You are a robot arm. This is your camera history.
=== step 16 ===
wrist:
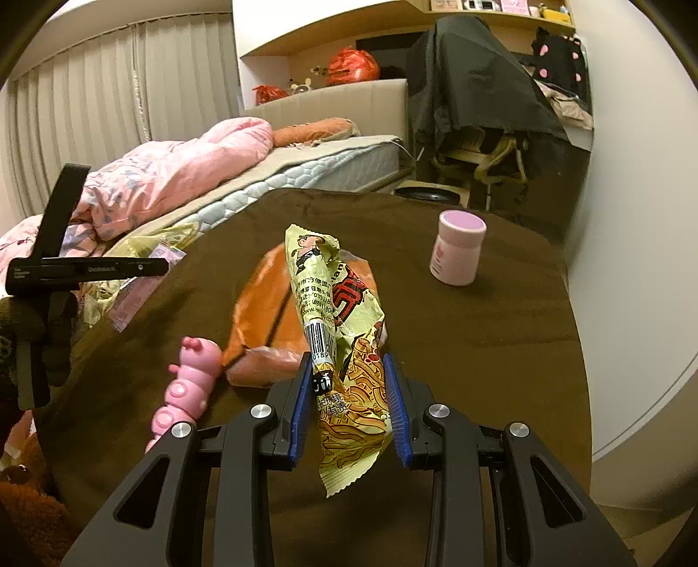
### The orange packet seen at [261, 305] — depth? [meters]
The distance from the camera to the orange packet seen at [261, 305] is 0.191 meters.

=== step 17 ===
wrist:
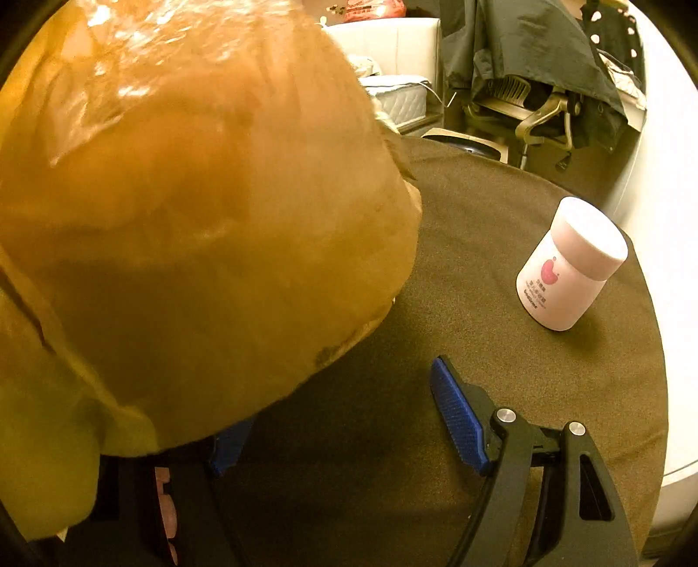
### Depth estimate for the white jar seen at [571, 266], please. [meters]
The white jar seen at [571, 266] sits 0.102 meters from the camera.

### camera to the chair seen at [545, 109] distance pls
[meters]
The range from the camera to the chair seen at [545, 109] is 0.542 meters.

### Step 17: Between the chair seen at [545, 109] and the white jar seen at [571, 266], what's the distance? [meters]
A straight line from the chair seen at [545, 109] to the white jar seen at [571, 266] would be 0.901 meters long.

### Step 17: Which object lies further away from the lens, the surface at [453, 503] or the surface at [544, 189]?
Out of the surface at [453, 503] and the surface at [544, 189], the one further from the camera is the surface at [544, 189].

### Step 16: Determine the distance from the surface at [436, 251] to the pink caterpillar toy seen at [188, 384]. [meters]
The straight-line distance between the surface at [436, 251] and the pink caterpillar toy seen at [188, 384] is 0.260 meters.

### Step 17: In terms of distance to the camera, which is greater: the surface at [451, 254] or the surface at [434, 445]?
For the surface at [451, 254] versus the surface at [434, 445], the deeper object is the surface at [451, 254].

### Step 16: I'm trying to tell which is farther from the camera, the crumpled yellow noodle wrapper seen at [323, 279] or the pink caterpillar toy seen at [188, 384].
Out of the crumpled yellow noodle wrapper seen at [323, 279] and the pink caterpillar toy seen at [188, 384], the one further from the camera is the pink caterpillar toy.

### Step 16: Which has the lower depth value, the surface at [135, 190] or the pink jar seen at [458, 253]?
Of the surface at [135, 190] and the pink jar seen at [458, 253], the lower depth value goes to the pink jar seen at [458, 253].

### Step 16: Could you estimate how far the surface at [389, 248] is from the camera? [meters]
The camera sees the surface at [389, 248] at a depth of 0.329 meters.

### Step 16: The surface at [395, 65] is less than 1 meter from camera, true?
No.

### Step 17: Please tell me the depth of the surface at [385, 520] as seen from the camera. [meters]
From where the picture was taken, the surface at [385, 520] is about 0.082 meters away.

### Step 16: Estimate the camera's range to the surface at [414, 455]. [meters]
The photo places the surface at [414, 455] at a depth of 0.064 meters.

